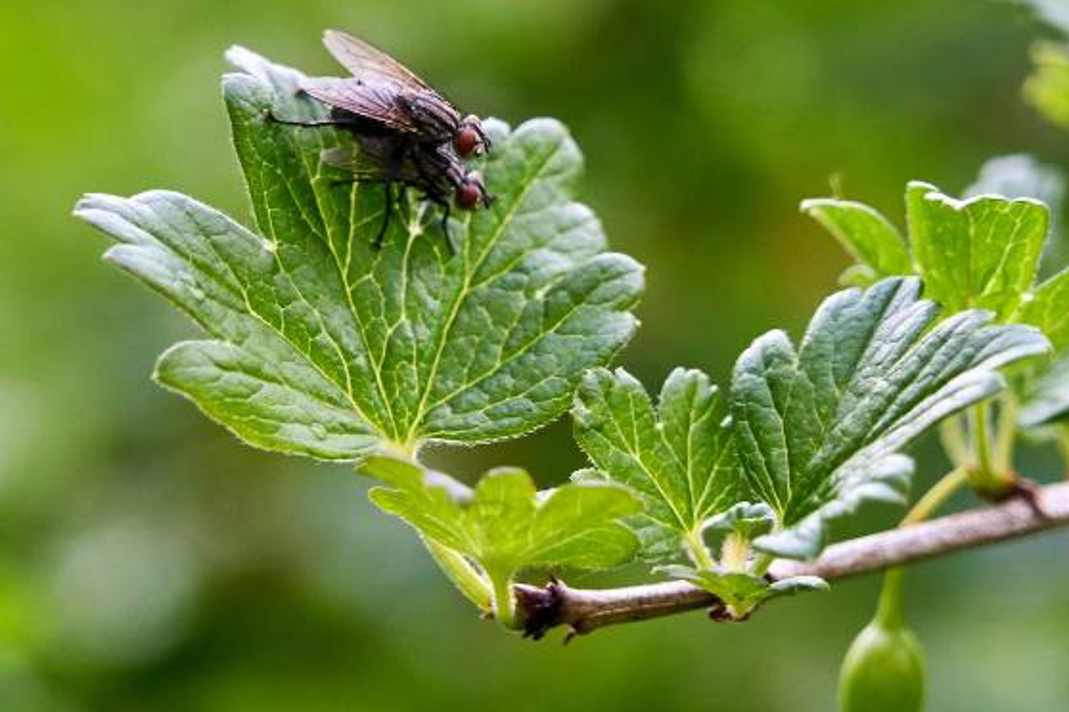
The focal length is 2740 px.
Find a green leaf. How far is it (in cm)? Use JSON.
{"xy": [366, 303], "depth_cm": 11.0}
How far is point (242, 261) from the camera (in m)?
0.11
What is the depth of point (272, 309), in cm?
10.9
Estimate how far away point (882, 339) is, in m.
0.11
